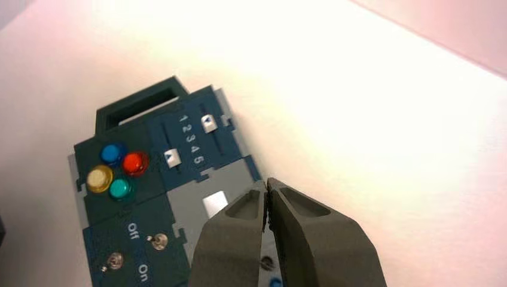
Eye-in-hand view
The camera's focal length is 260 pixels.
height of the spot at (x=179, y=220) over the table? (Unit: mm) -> 89 millimeters.
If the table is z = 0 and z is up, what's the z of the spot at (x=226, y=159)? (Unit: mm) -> 89 millimeters.
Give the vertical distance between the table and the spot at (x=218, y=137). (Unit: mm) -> 90 millimeters.
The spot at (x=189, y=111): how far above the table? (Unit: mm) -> 90 millimeters.
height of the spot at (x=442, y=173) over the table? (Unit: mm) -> 0 millimeters.
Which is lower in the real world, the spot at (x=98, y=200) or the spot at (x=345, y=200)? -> The spot at (x=345, y=200).
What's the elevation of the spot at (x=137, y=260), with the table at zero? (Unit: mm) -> 89 millimeters.
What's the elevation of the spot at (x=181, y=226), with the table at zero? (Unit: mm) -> 89 millimeters.
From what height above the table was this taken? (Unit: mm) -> 379 millimeters.
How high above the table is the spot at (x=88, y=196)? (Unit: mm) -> 90 millimeters.
